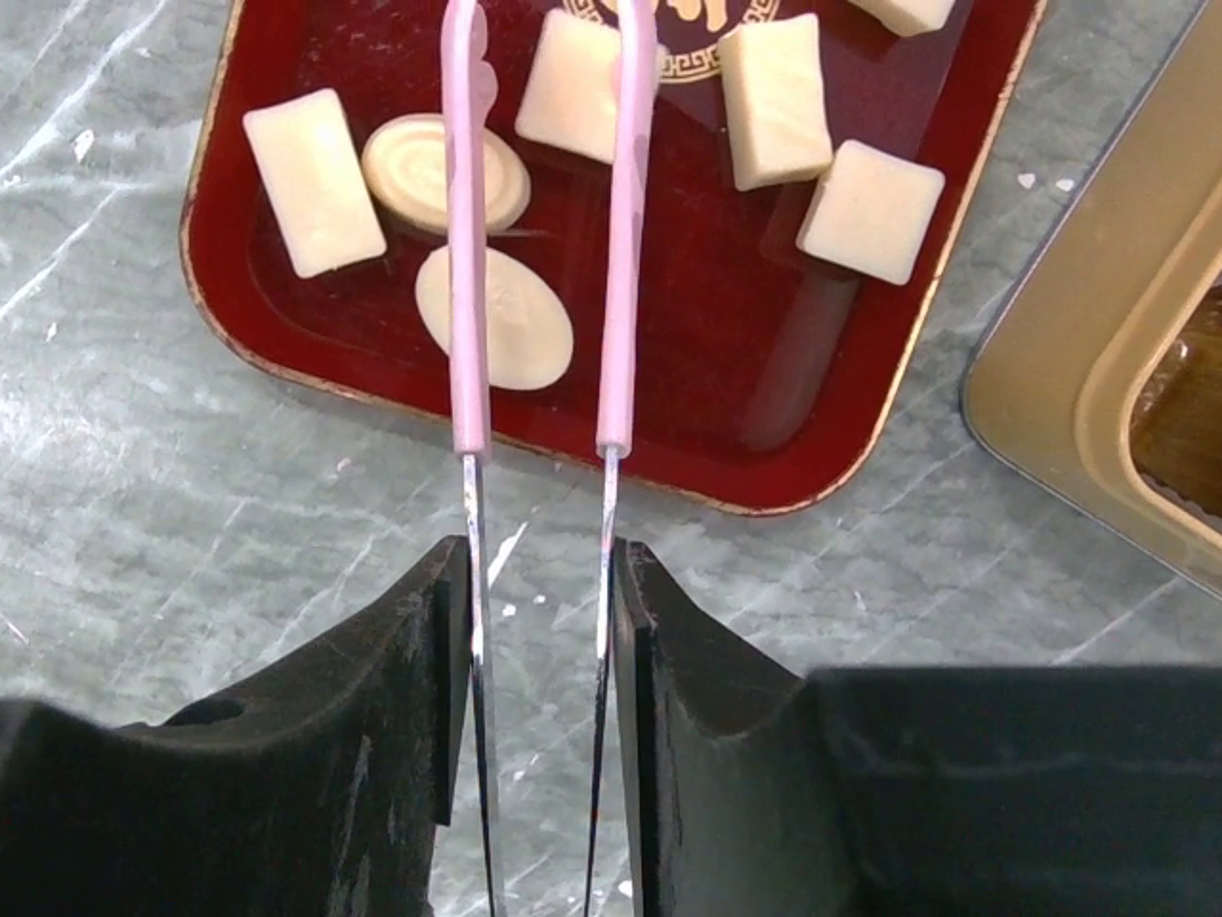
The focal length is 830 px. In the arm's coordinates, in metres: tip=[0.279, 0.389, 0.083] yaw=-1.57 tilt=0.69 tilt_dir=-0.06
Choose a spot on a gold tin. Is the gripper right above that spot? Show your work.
Gold tin: pixel (1089, 344)
Where the gripper would land: (543, 478)
Gap right in the picture: about 0.121 m
Gap up in the picture: about 0.036 m
Picture right, in the arm's axes = (cos(yaw), sin(yaw)) = (cos(-1.57), sin(-1.57)) = (0.001, -1.000)
Picture up, in the arm's axes = (-sin(yaw), cos(yaw)) = (1.000, 0.001)
Move = gap right * picture right + gap up * picture up = 0.121 * (0.001, -1.000) + 0.036 * (1.000, 0.001) = (0.036, -0.121) m
New position = tip + move = (0.279, 0.389) + (0.036, -0.121) = (0.315, 0.268) m
Distance to move = sqrt(0.036^2 + (-0.121)^2) = 0.126 m
Lined up (within 0.02 m)? 0.126 >= 0.02, so no
